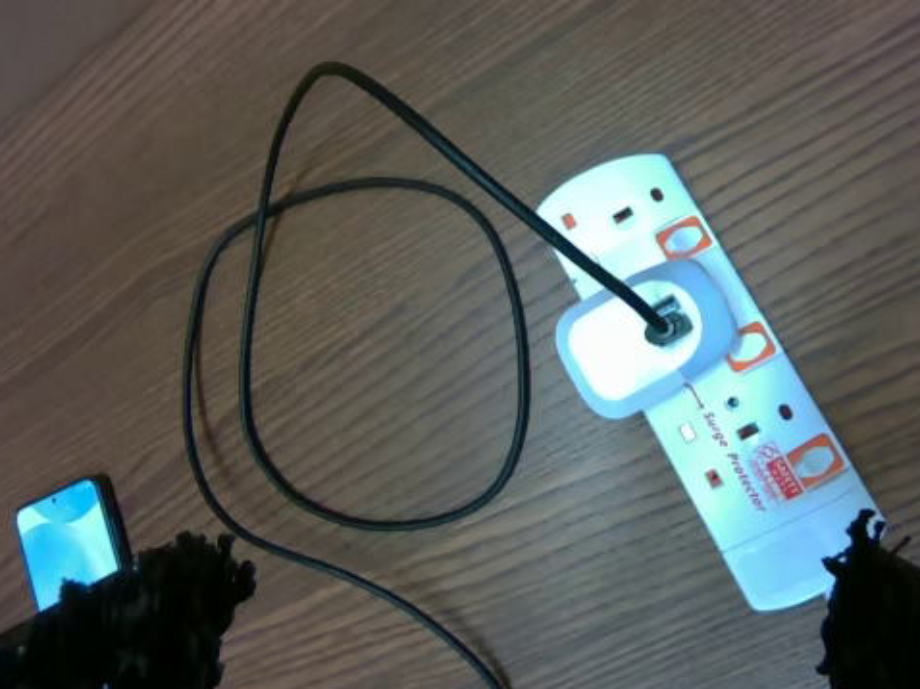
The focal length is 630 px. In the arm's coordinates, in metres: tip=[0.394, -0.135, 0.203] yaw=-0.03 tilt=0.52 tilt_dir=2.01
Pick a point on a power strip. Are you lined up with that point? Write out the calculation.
Power strip: pixel (770, 482)
Going straight down, the gripper lands at: (650, 429)
Offset right in the image ≈ 0.052 m
Offset up in the image ≈ -0.017 m
Image right, in the arm's axes = (cos(yaw), sin(yaw)) = (cos(-0.03), sin(-0.03)) = (1.000, -0.030)
Image up, in the arm's axes = (-sin(yaw), cos(yaw)) = (0.030, 1.000)
Move = offset right · image right + offset up · image up = 0.052 · (1.000, -0.030) + (-0.017) · (0.030, 1.000) = (0.051, -0.019) m
Target = tip + move = (0.394, -0.135) + (0.051, -0.019) = (0.445, -0.154) m
Distance to move = √(0.051² + (-0.019)²) = 0.054 m
Lined up (within 0.02 m)? 0.054 ≥ 0.02, so no
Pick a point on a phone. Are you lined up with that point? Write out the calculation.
Phone: pixel (70, 526)
Going straight down, the gripper lands at: (650, 429)
Offset right in the image ≈ -0.356 m
Offset up in the image ≈ -0.072 m
Image right, in the arm's axes = (cos(yaw), sin(yaw)) = (cos(-0.03), sin(-0.03)) = (1.000, -0.030)
Image up, in the arm's axes = (-sin(yaw), cos(yaw)) = (0.030, 1.000)
Move = offset right · image right + offset up · image up = -0.356 · (1.000, -0.030) + (-0.072) · (0.030, 1.000) = (-0.358, -0.061) m
Target = tip + move = (0.394, -0.135) + (-0.358, -0.061) = (0.036, -0.196) m
Distance to move = √((-0.358)² + (-0.061)²) = 0.363 m
Lined up (within 0.02 m)? 0.363 ≥ 0.02, so no
